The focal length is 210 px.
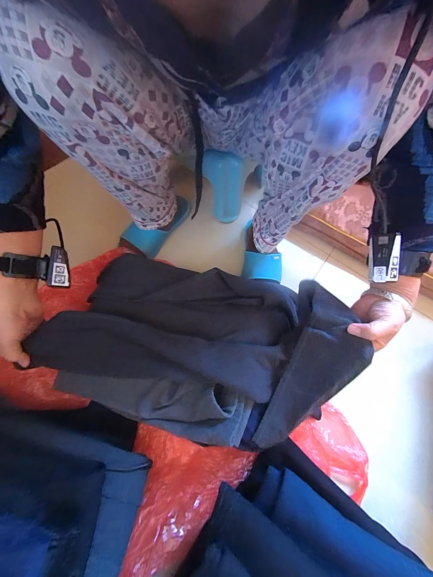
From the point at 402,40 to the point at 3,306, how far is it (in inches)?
20.72

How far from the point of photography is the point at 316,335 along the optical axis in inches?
12.41

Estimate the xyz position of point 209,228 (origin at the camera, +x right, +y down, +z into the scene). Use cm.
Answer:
(-2.1, -17.4, 61.4)

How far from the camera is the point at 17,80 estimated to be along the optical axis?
0.630ft

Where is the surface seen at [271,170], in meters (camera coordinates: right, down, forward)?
(0.081, -0.172, 0.308)

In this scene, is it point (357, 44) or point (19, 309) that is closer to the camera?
point (357, 44)

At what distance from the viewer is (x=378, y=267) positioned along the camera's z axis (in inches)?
11.36

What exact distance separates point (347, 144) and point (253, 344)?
0.28 metres

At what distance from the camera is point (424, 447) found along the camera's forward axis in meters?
0.44

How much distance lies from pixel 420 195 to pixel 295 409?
33.8 cm

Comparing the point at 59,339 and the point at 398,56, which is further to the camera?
the point at 59,339

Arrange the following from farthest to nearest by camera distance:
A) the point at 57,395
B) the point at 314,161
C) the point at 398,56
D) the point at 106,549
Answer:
1. the point at 57,395
2. the point at 106,549
3. the point at 314,161
4. the point at 398,56

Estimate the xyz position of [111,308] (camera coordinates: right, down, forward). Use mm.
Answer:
(-192, 36, 387)

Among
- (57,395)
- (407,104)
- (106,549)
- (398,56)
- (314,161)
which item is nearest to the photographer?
(398,56)

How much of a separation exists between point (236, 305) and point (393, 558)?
1.344 ft

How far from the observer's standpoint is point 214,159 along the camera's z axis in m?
0.50

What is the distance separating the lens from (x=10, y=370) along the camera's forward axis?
417 millimetres

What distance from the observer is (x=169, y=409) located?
33.3cm

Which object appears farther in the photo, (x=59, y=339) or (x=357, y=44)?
(x=59, y=339)

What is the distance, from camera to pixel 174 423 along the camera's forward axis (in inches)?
12.82

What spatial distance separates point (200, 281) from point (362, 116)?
298mm

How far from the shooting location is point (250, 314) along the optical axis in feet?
1.23

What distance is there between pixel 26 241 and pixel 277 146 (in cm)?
39.0
